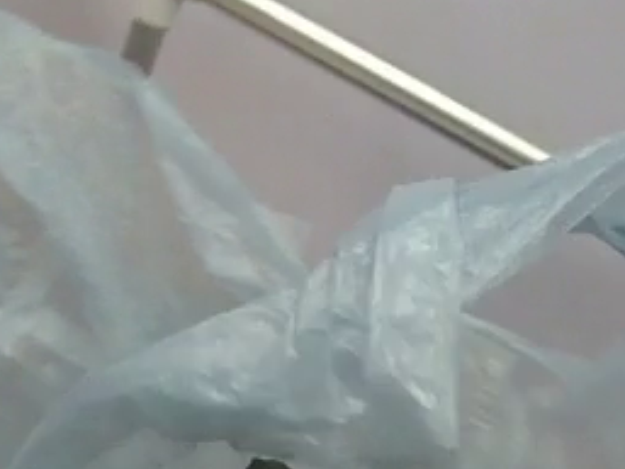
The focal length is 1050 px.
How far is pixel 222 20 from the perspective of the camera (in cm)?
80.3

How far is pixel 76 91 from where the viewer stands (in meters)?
0.274

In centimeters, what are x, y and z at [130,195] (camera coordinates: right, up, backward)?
(-4.6, 1.0, -26.5)

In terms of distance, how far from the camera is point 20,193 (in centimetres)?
26.0

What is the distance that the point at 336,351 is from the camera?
15.9 centimetres

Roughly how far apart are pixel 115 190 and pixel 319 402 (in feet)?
0.406

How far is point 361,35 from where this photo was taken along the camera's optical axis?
0.762m

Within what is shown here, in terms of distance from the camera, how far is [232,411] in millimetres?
159

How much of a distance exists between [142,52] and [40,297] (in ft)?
1.144

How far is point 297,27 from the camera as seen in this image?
547mm

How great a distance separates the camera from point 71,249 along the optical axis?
10.21 inches

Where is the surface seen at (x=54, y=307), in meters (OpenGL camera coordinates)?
(-0.065, -0.018, -0.259)

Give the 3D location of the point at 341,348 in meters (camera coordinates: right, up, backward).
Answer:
(0.004, -0.017, -0.159)

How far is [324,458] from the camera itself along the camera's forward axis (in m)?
0.161
